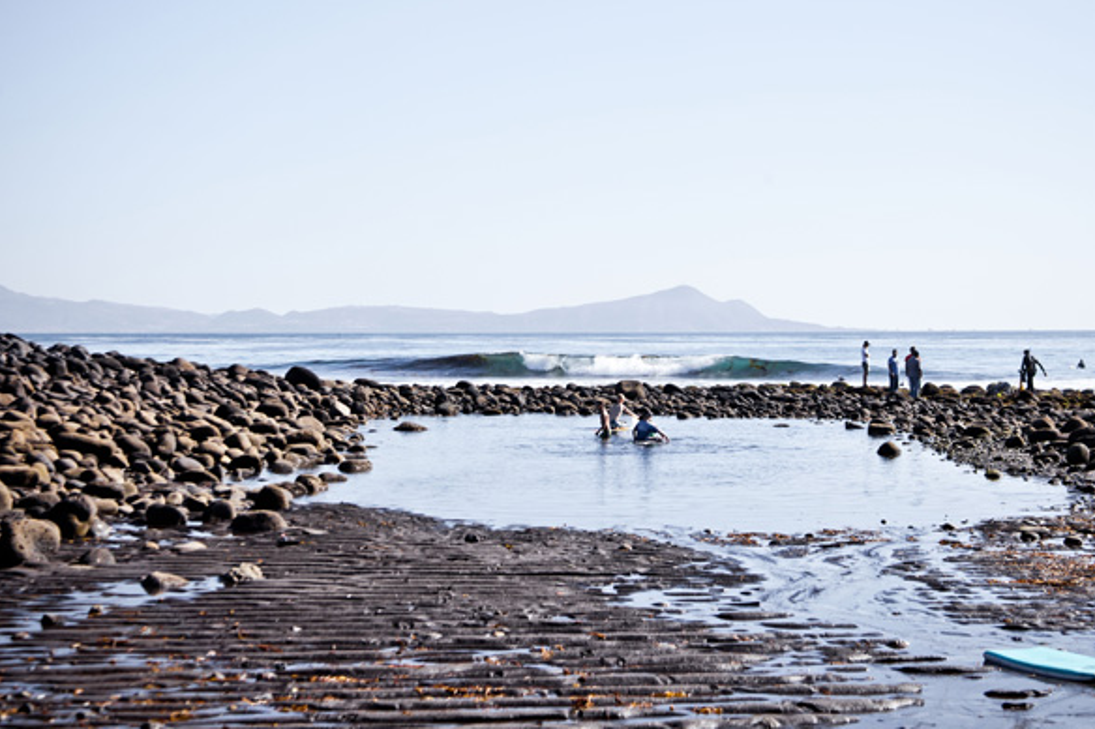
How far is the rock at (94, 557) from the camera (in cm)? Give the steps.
Edges: (77, 560), (116, 560)
Actual size ≈ 38.0 cm
Size in pixels = 116 - 77 = 39 px
Focal length ≈ 1110 px
Depth = focal length · actual size / size in pixels = 1110 · 38.0 / 39 = 1081.5 cm
